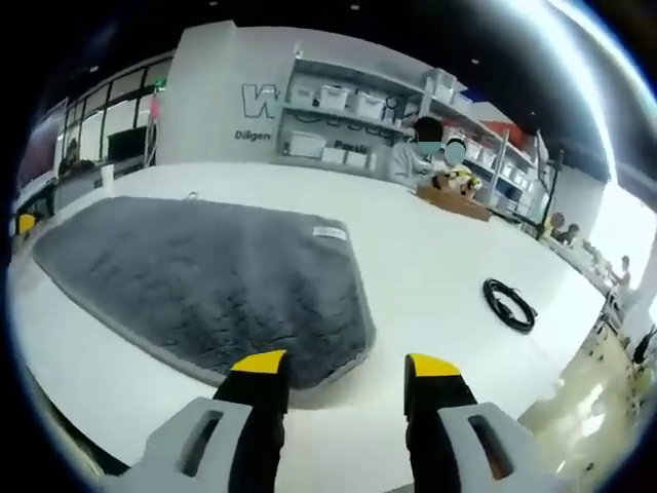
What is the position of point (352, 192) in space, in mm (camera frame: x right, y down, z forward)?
(44, -212, 706)

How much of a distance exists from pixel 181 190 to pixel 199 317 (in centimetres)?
48.7

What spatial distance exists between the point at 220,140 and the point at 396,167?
2.229 meters

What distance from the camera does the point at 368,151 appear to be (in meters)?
2.669

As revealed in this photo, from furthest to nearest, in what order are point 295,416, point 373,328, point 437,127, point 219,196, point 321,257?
point 437,127 > point 219,196 > point 321,257 > point 373,328 > point 295,416

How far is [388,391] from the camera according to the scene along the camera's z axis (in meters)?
0.136

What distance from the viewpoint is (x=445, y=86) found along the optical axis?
1.821 metres

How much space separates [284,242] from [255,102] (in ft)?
8.957

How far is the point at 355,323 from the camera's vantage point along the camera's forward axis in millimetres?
191

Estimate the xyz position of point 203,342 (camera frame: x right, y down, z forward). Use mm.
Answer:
(-105, 67, 134)

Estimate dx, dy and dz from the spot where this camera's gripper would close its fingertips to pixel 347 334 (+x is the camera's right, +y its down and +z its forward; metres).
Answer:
(-0.004, 0.012, 0.050)

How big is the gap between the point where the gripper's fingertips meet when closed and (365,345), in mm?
48

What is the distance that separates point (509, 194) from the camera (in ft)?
11.147

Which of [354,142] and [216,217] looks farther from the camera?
[354,142]

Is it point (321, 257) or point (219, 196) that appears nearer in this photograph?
point (321, 257)

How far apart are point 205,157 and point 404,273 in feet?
9.577

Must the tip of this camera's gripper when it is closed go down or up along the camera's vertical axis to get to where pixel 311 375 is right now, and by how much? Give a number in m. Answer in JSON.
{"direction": "down", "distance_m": 0.029}

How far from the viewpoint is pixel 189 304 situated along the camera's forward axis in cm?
16.1

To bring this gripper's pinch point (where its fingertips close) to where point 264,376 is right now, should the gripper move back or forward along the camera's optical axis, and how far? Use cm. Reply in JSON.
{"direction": "back", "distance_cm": 4.8}

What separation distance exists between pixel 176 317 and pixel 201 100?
3006 mm

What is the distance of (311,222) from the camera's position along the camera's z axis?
377mm

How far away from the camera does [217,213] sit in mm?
343

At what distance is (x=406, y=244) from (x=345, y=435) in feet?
1.115

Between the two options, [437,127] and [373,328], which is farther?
[437,127]

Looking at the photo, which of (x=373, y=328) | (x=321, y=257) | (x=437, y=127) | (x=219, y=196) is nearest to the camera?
(x=373, y=328)

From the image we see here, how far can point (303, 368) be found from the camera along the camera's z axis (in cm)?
14.0

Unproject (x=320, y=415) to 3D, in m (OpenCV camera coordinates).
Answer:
(-0.012, 0.103, 0.113)
